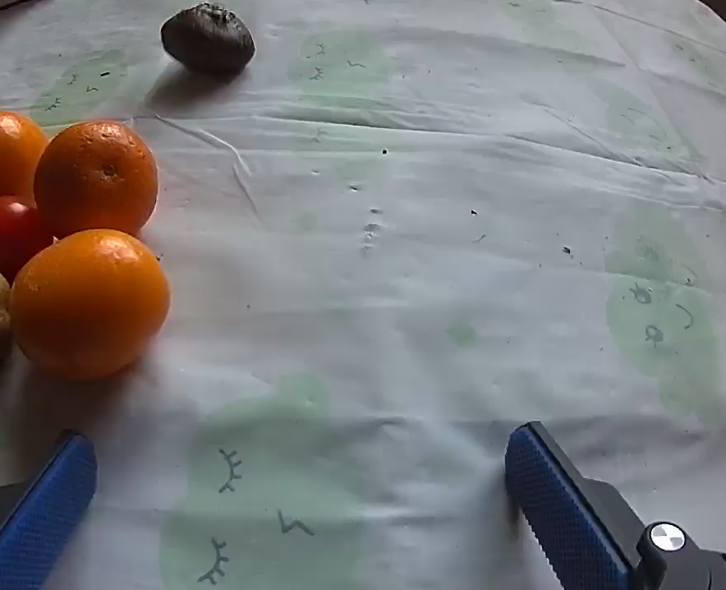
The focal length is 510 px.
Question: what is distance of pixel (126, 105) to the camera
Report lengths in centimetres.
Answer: 18.7 cm

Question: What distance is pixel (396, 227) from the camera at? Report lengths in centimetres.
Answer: 15.5 cm

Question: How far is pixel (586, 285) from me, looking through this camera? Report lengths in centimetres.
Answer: 14.8 cm

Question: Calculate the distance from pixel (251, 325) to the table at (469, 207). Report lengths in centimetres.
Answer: 8.1 cm

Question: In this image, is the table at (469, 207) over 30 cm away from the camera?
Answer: No

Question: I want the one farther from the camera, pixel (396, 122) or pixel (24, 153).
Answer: Pixel (396, 122)

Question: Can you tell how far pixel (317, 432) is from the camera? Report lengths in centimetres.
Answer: 11.5 cm

